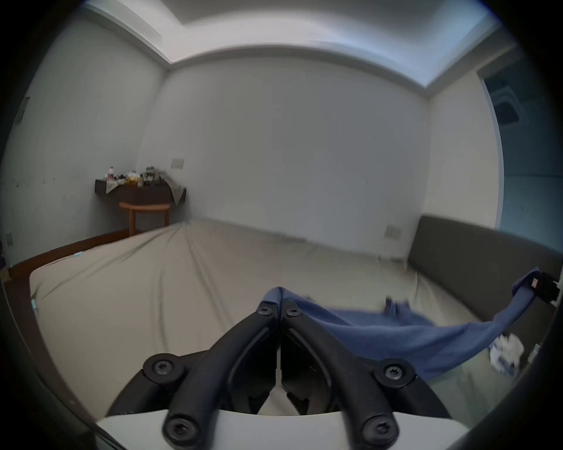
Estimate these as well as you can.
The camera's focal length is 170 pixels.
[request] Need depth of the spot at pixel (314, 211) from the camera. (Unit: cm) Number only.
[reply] 137.4
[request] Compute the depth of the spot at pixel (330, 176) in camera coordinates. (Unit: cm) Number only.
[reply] 130.8
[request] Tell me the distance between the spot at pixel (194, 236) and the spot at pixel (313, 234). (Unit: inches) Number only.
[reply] 36.6
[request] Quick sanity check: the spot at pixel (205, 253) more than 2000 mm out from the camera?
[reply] no
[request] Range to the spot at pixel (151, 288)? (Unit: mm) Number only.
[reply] 400
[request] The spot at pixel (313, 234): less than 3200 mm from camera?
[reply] yes
